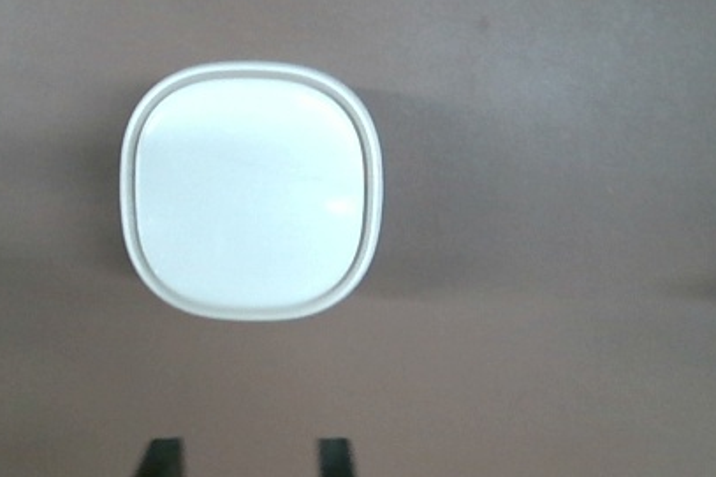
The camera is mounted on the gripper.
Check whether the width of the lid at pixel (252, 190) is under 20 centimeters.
Yes.

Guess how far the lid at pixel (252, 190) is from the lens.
33.8 centimeters.

